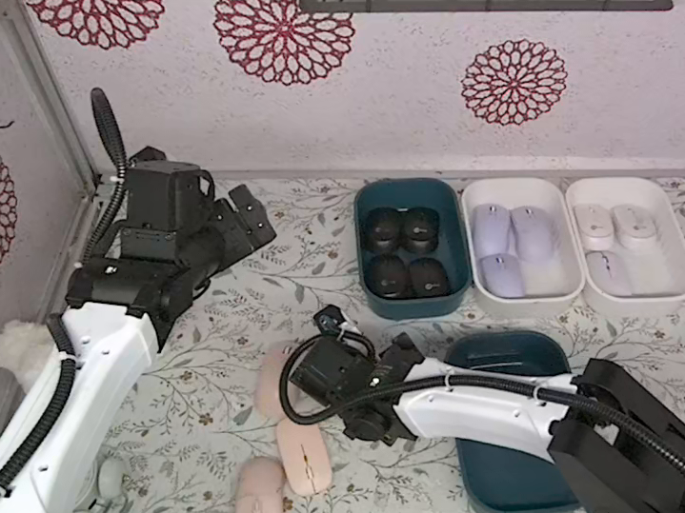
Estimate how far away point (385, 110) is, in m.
1.184
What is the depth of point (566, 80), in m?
1.144
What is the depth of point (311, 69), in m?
1.116
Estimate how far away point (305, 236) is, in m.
1.157
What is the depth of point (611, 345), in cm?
102.6
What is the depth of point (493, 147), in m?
1.250
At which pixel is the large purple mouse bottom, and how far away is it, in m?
(536, 230), 1.121 m
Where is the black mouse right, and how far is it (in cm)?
(378, 226), 113.0 cm
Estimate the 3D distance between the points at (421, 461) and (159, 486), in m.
0.333
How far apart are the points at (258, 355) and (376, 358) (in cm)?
22.8
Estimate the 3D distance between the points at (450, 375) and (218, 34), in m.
0.682
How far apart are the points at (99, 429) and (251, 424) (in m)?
0.461
